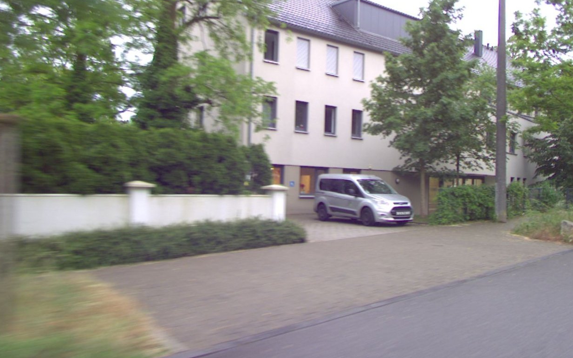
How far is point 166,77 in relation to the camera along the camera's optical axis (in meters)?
12.6

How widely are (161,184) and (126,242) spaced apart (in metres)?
2.14

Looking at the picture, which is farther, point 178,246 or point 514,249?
point 514,249

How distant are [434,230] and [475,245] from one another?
303 centimetres

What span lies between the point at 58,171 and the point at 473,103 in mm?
15191

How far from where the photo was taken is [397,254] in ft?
31.3

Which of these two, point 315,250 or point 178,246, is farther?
point 315,250

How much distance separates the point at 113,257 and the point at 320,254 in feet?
12.9

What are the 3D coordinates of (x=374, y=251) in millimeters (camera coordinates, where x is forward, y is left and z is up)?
(9873, -1871, -1496)

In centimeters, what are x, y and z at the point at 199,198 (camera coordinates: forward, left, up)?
(1038, 197, -44)

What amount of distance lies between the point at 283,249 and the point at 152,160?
3.35m

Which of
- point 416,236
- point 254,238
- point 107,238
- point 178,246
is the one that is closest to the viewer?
point 107,238

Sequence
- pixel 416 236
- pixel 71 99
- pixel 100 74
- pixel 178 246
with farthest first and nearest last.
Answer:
pixel 100 74, pixel 71 99, pixel 416 236, pixel 178 246

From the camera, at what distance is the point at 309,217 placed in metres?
19.0

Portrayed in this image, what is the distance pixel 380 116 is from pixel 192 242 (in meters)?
12.5

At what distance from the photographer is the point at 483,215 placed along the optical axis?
18.6 m

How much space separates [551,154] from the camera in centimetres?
2927

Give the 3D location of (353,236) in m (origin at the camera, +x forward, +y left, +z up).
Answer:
(12.44, -1.79, -1.49)

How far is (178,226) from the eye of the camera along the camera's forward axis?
9.77 meters

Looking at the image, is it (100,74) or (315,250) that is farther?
(100,74)

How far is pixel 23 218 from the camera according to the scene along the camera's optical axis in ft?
26.2

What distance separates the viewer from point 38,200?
814 cm

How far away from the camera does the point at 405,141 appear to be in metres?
16.8
